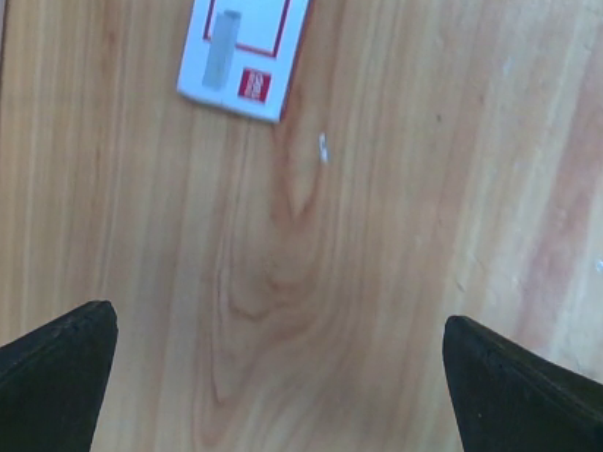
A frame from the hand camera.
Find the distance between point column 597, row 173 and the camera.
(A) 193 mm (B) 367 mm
(A) 193 mm
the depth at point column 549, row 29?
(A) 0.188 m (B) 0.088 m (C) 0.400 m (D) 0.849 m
(A) 0.188 m
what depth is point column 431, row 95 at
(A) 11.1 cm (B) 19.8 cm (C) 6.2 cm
(B) 19.8 cm
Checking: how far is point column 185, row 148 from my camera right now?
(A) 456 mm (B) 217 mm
(B) 217 mm
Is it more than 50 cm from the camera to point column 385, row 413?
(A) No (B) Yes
(A) No
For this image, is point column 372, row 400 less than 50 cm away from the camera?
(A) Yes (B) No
(A) Yes
